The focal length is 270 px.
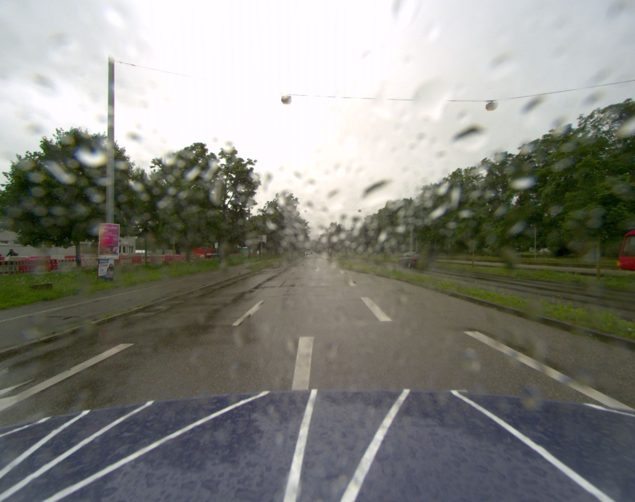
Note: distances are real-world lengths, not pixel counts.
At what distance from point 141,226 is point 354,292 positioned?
2814 centimetres

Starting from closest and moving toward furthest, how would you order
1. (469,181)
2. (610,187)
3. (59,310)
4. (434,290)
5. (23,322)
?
1. (23,322)
2. (59,310)
3. (434,290)
4. (610,187)
5. (469,181)

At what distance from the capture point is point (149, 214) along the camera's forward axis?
87.6ft

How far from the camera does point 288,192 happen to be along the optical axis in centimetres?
4417

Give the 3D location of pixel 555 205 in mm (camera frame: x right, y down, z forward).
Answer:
(30477, -5758, 35364)

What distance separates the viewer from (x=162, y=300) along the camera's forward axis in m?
9.42

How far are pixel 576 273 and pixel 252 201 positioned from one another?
27.4 metres

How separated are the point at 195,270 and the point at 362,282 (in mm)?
13750

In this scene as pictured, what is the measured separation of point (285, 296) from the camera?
1017 centimetres

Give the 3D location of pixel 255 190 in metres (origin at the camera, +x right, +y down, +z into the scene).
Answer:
(-6.91, -6.63, 30.36)

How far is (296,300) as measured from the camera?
29.9 ft

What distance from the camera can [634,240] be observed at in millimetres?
19207

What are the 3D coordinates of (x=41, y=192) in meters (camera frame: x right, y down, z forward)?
(-16.50, -3.46, 16.16)

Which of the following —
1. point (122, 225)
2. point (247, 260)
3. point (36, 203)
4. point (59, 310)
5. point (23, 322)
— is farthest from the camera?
point (247, 260)

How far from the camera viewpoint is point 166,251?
199 feet

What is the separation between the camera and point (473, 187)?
4989cm

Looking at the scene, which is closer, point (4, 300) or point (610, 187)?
point (4, 300)

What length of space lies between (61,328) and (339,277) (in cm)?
1228

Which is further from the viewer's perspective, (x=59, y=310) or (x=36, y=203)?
(x=36, y=203)

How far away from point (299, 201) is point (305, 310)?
128ft

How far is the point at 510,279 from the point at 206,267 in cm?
2253

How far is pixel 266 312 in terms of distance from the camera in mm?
7746

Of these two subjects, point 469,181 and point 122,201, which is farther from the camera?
point 469,181
